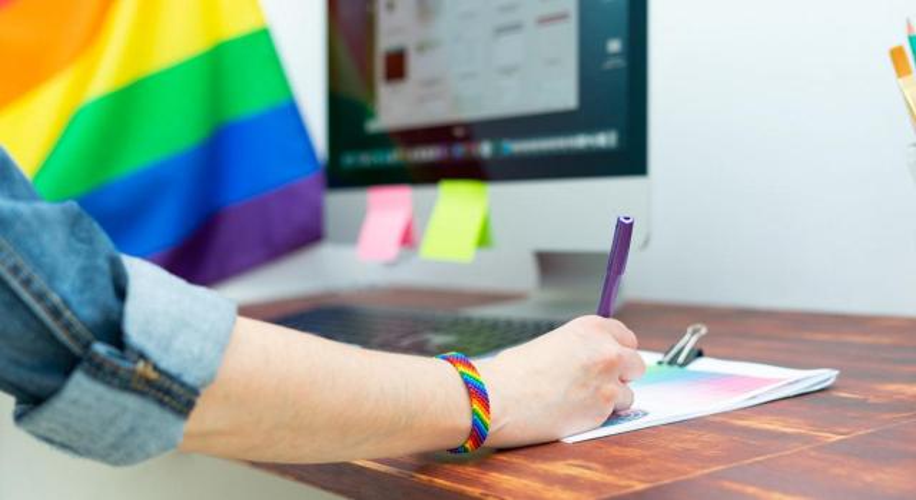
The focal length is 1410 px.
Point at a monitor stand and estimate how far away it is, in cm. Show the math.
Position in the image: (557, 288)
Endpoints: (470, 313), (606, 267)
Size in pixels = √((606 − 470)² + (313 − 267)²) = 144 px
True size ≈ 16.3 cm
Depth = focal length × true size ÷ size in pixels = 1410 × 16.3 ÷ 144 = 159.6 cm
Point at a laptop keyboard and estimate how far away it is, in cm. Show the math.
Position in the image: (418, 328)
Endpoints: (278, 323), (558, 325)
Size in pixels = √((558 − 278)² + (325 − 323)²) = 280 px
True size ≈ 27.4 cm
Depth = focal length × true size ÷ size in pixels = 1410 × 27.4 ÷ 280 = 138.0 cm
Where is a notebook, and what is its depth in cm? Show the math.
Position in the image: (706, 391)
Endpoints: (563, 440), (837, 371)
Size in pixels = √((837 − 563)² + (440 − 371)²) = 283 px
True size ≈ 21.5 cm
Depth = focal length × true size ÷ size in pixels = 1410 × 21.5 ÷ 283 = 107.1 cm
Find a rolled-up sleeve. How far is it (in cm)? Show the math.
Position in the image: (139, 373)
Endpoints: (70, 450), (211, 292)
Size in pixels = √((211 − 70)² + (450 − 292)²) = 212 px
True size ≈ 12.2 cm
Depth = focal length × true size ÷ size in pixels = 1410 × 12.2 ÷ 212 = 81.1 cm
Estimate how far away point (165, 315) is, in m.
0.823
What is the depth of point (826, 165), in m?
1.529
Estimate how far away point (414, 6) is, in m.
1.646
